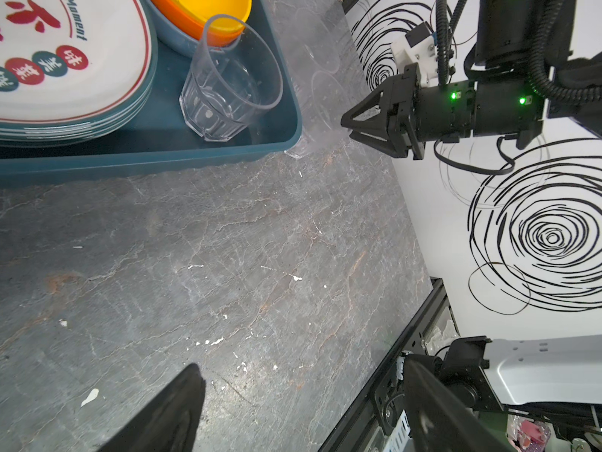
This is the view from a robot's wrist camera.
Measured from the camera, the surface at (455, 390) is 344mm away.
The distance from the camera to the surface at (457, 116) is 269mm.
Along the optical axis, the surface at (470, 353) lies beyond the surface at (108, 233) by 145mm.
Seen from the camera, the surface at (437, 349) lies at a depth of 548mm.
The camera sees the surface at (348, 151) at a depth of 502mm.
